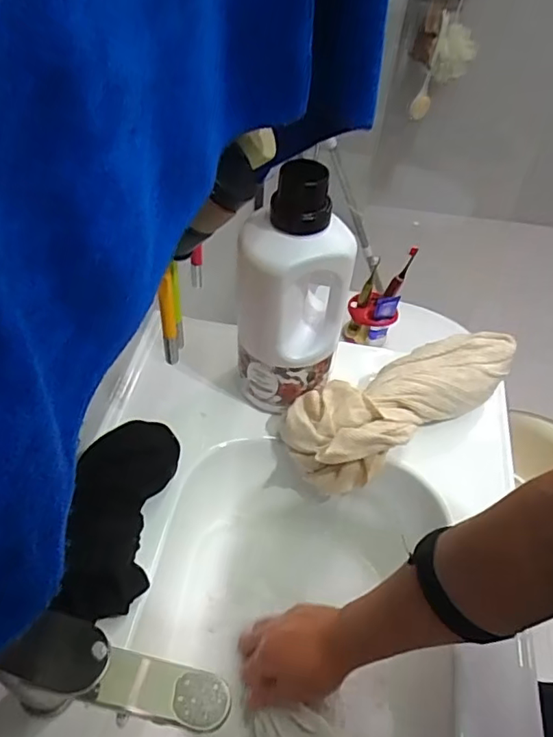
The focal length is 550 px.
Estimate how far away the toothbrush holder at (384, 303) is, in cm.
124.1
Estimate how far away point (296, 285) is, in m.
0.55
